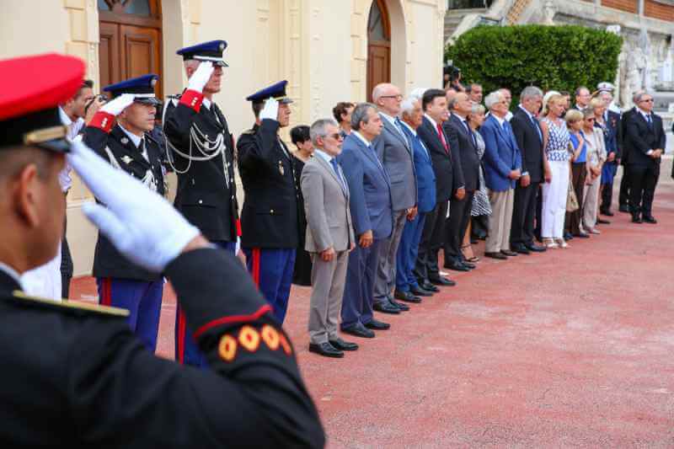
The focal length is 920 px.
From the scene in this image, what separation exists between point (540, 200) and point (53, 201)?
10946 millimetres

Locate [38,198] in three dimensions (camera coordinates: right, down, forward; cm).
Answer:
(-42, -4, 129)

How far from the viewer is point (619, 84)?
94.4 ft

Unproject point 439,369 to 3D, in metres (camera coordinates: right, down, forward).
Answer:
(0.68, 0.96, 6.13)

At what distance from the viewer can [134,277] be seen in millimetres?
4668

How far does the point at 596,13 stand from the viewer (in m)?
28.0

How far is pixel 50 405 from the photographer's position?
1.19 m

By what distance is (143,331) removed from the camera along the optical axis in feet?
16.0

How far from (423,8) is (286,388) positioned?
1422 cm

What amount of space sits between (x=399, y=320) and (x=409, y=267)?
3.12 feet

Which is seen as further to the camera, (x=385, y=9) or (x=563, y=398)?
(x=385, y=9)

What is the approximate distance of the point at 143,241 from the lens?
132cm

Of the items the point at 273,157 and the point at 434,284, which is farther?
the point at 434,284

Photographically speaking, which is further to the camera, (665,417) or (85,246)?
(85,246)

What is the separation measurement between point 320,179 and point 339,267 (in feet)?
2.24

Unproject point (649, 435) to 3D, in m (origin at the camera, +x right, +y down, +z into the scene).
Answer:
(1.67, 1.13, 4.93)

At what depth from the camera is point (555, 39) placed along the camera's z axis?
744 inches

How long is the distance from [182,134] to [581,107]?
29.5 ft

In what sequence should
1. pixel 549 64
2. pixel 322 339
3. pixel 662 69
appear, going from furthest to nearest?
1. pixel 662 69
2. pixel 549 64
3. pixel 322 339

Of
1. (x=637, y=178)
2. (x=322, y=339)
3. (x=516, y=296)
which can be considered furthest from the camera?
(x=637, y=178)

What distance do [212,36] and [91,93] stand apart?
4.54 m

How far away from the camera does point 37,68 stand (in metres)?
1.36

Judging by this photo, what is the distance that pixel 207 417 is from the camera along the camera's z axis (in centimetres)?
121
